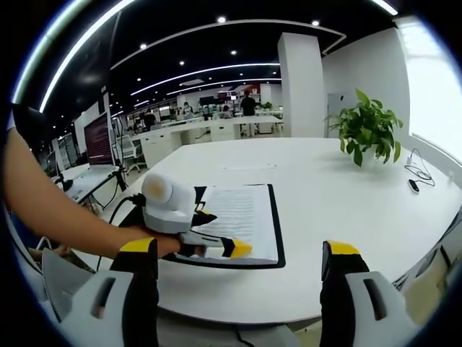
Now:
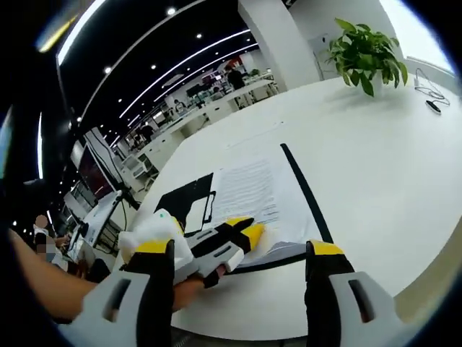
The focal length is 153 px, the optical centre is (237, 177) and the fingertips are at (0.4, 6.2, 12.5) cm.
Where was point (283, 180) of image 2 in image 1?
[261, 211]
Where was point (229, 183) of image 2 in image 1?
[218, 199]
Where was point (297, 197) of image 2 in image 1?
[268, 228]
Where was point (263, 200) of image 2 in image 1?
[241, 220]
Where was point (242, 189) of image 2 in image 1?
[227, 205]
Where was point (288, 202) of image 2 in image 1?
[261, 229]
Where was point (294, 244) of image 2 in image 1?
[262, 259]
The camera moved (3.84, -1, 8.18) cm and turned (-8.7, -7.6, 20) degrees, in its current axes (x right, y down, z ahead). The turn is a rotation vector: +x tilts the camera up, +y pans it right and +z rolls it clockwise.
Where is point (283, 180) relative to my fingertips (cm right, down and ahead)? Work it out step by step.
In image 1: (261, 211)
Lens distortion: small
With the camera's turn undone = (261, 211) rotated by (8.7, 7.6, -20) degrees = (288, 175)
Disparity in x = 288 − 283 = 5 px, too small to triangulate
Depth by eye ≈ 29.8 cm
Right of the camera ≈ 9.3 cm
Down from the camera ≈ 0.6 cm
From the fingertips = (right, down, depth) − fingertips = (9.3, 0.6, 29.8) − (0.4, 6.2, 12.5) = (8.9, -5.6, 17.3) cm
Between the fingers? no
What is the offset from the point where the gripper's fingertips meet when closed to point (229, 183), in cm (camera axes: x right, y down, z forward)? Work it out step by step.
In image 1: (218, 199)
Lens distortion: small
With the camera's turn undone = (218, 199) rotated by (8.7, 7.6, -20) degrees = (243, 178)
Disparity in x = 243 − 229 = 14 px
Pixels from centre = 243 − 237 = 6 px
Depth = (focal length × move right − pixels from centre × move ahead) / disparity = (153 × 3.84 − 6 × 8.18) / 14 = (587.52 − 49.08) / 14 = 538.44 / 14 = 38.5 cm
Right of the camera ≈ -1.8 cm
Down from the camera ≈ 1.7 cm
From the fingertips = (right, down, depth) − fingertips = (-1.8, 1.7, 38.5) − (0.4, 6.2, 12.5) = (-2.2, -4.5, 26.0) cm
Between the fingers? no
